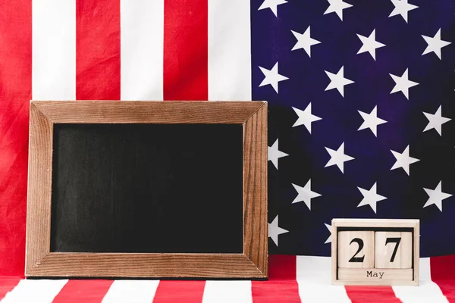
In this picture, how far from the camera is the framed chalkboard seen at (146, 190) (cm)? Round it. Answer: 108 cm
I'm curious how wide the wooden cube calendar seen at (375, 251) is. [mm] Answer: 122 mm
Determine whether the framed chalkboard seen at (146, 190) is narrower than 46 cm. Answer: yep
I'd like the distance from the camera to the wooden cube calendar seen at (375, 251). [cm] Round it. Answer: 103 cm
